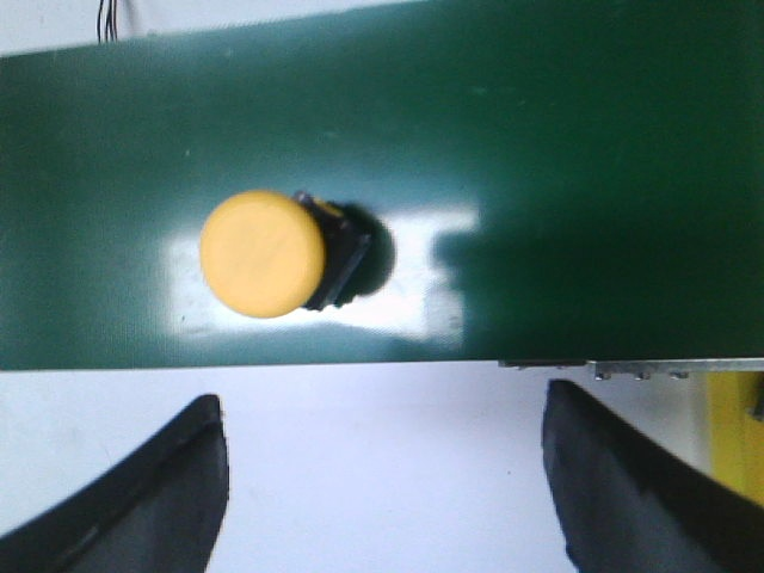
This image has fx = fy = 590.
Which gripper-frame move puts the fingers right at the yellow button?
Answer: 39 millimeters to the left, 15 millimeters up and 69 millimeters forward
